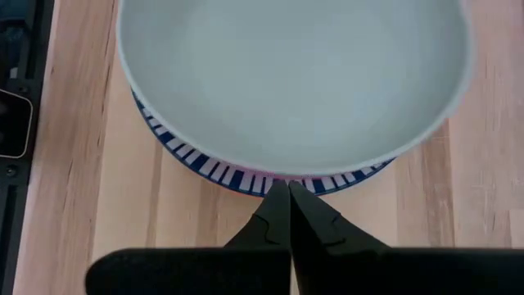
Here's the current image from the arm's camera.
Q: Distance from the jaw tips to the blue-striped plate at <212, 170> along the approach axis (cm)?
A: 5.6
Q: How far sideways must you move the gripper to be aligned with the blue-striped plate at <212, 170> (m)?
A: 0.045 to the left
